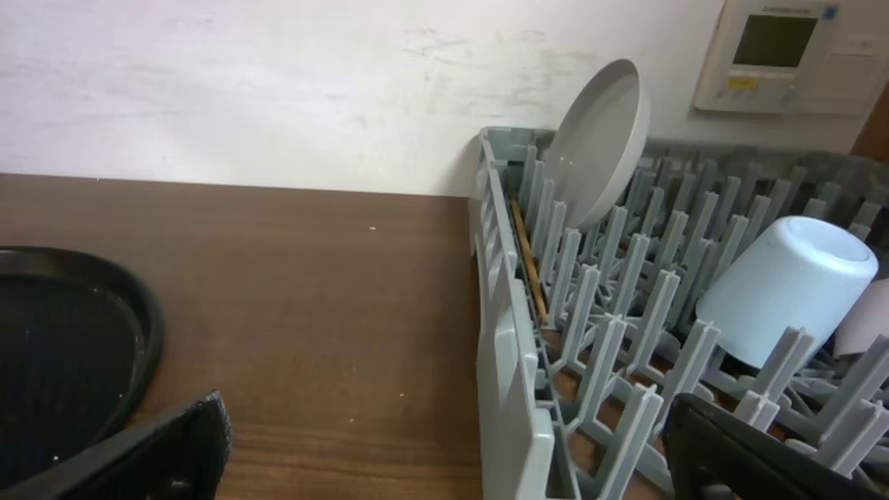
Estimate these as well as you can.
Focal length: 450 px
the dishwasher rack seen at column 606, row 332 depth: 25 cm.
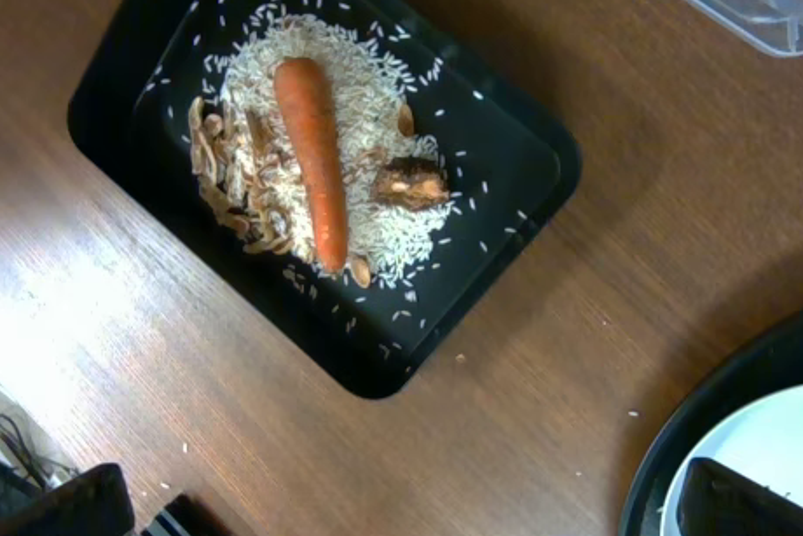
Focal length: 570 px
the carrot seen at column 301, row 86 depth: 32 cm.
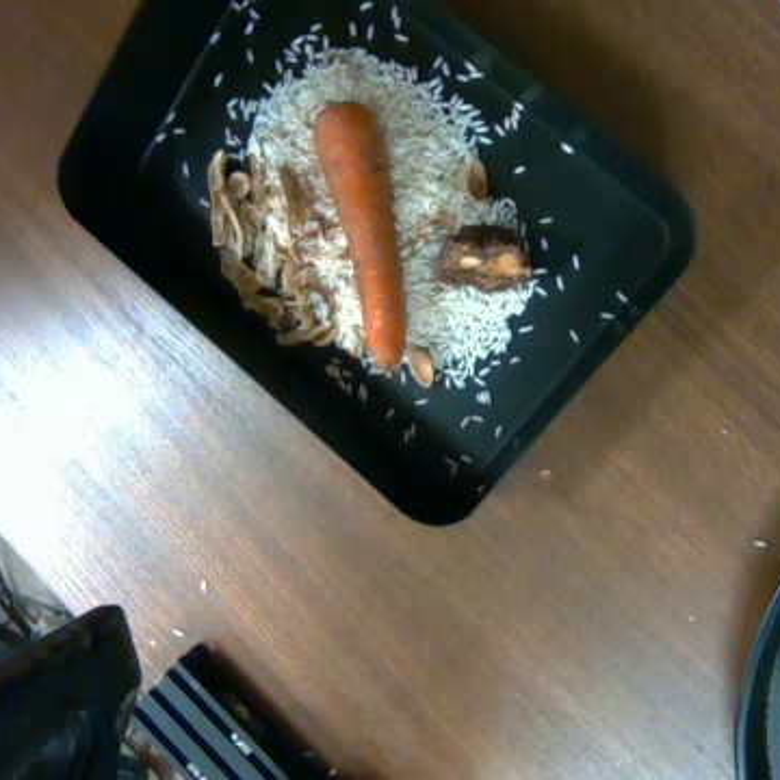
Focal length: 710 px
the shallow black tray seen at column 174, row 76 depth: 36 cm.
